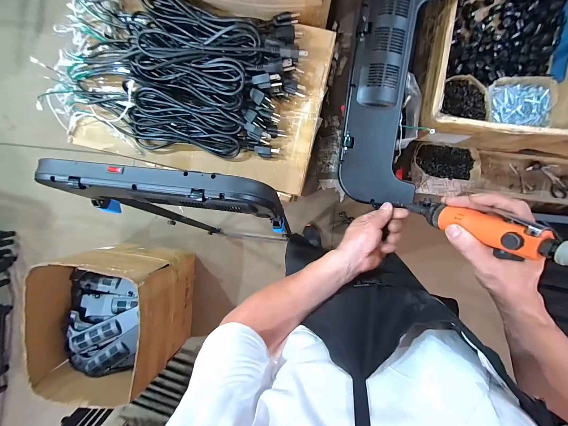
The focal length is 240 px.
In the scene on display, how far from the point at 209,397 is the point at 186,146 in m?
0.448

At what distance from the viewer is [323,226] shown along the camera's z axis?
141.2 cm

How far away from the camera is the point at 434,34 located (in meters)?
0.588

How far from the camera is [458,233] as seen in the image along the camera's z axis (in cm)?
32.4

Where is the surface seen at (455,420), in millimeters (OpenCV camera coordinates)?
(156, 189, 220)

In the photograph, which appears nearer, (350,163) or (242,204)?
(242,204)

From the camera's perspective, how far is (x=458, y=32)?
0.680 meters

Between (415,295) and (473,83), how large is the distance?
2.044 feet

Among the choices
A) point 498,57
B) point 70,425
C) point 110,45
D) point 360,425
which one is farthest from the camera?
point 70,425

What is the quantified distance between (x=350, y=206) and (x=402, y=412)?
121.2 centimetres

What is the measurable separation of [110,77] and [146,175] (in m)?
0.307

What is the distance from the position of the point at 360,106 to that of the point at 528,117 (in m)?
0.485

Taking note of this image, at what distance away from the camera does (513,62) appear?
0.659 metres

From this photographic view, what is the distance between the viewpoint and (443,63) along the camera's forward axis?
21.52 inches

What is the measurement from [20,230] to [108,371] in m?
1.099

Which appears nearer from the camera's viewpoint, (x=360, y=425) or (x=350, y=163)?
(x=360, y=425)

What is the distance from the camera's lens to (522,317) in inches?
12.38

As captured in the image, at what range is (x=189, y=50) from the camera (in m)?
0.452

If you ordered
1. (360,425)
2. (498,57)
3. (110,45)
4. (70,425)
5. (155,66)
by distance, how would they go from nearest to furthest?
(360,425)
(155,66)
(110,45)
(498,57)
(70,425)

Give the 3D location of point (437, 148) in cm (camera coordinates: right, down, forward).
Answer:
(44.2, -18.5, 69.4)

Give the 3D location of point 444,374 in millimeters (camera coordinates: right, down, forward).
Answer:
(171, 172, 258)

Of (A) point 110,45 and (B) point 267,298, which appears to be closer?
(B) point 267,298

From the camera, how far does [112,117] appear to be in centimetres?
52.9
